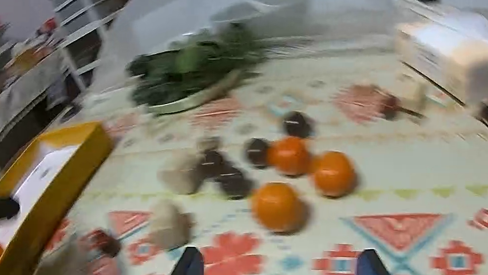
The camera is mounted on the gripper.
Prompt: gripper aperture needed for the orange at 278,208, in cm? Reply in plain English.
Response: Roughly 3.3 cm.

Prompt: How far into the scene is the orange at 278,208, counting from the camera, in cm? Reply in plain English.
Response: 20.6 cm or so.

